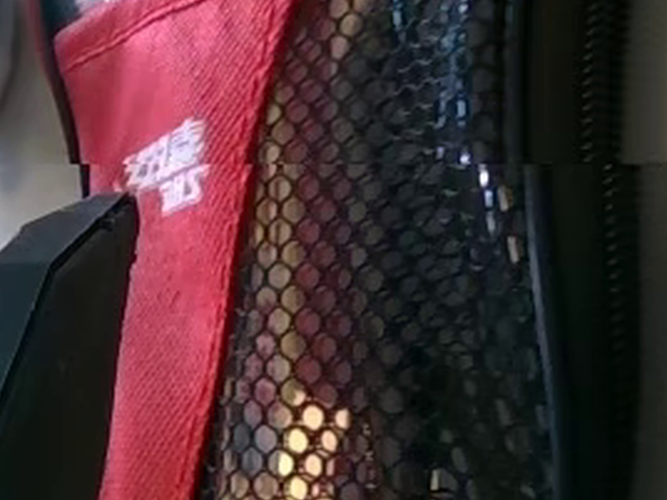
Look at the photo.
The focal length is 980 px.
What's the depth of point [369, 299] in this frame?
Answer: 5.2 in.
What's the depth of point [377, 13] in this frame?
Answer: 5.4 in.
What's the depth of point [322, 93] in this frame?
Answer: 5.6 in.
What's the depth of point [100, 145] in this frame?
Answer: 7.6 in.
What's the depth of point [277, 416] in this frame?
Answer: 5.5 in.
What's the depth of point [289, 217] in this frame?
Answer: 5.6 in.
